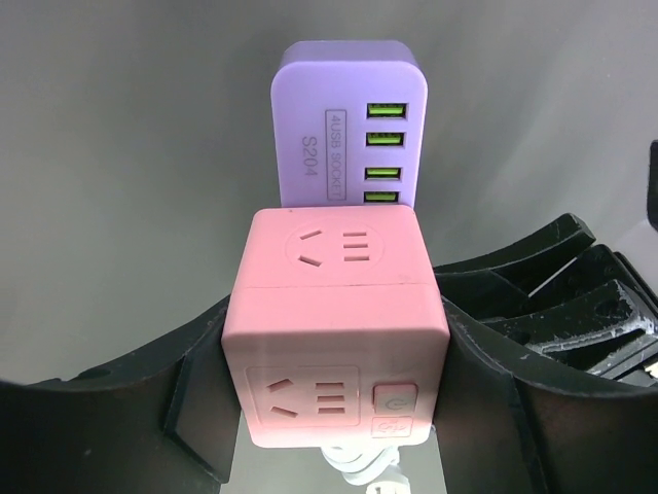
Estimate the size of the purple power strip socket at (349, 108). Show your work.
Actual size ≈ 5.4 cm
Endpoints: (349, 41), (349, 204)
Size in the image = 204 - 41 = 163 px
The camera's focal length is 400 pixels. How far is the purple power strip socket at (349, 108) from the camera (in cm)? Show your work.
Distance = focal length * actual size / size in the image = 400 * 5.4 / 163 = 13.3 cm
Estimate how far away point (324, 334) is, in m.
0.101
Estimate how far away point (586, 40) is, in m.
0.288
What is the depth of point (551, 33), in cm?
27.6
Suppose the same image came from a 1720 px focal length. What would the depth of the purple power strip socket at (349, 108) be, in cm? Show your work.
Distance = focal length * actual size / size in the image = 1720 * 5.4 / 163 = 57.0 cm
